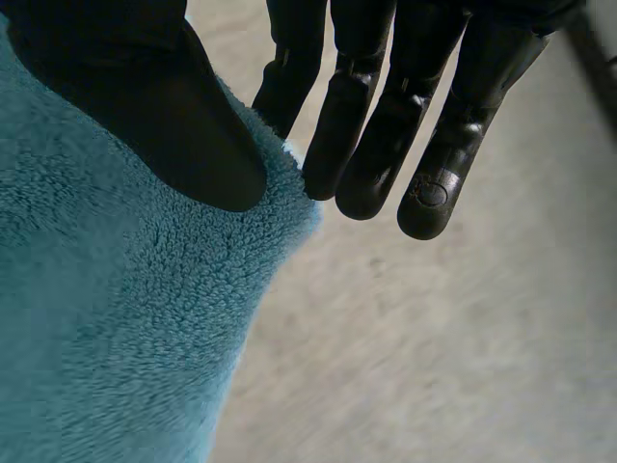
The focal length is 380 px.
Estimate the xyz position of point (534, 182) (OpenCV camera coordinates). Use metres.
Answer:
(0.380, -0.076, 0.624)

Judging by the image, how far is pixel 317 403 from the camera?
50.1cm

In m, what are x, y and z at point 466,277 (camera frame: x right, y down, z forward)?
(0.244, 0.074, 0.574)

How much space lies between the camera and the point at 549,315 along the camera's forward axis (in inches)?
23.96

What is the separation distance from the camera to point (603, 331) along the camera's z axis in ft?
2.075

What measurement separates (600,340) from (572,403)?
0.384ft

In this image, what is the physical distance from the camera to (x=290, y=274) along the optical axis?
504 mm

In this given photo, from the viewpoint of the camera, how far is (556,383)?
60.2 centimetres

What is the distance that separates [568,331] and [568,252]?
0.130 metres

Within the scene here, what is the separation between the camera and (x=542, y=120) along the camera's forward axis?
641 mm

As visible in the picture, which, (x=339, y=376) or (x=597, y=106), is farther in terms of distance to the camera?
(x=597, y=106)

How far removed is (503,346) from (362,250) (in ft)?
0.910

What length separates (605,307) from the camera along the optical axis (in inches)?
25.10

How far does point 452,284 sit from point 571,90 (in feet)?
1.381

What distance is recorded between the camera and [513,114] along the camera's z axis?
62.6 cm

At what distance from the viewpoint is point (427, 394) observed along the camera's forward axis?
0.542 metres

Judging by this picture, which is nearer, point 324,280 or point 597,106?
point 324,280

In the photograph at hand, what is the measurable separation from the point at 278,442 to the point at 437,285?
12.09 inches

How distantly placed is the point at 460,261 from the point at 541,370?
0.225 metres

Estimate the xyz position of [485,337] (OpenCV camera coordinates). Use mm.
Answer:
(274, 165, 575)
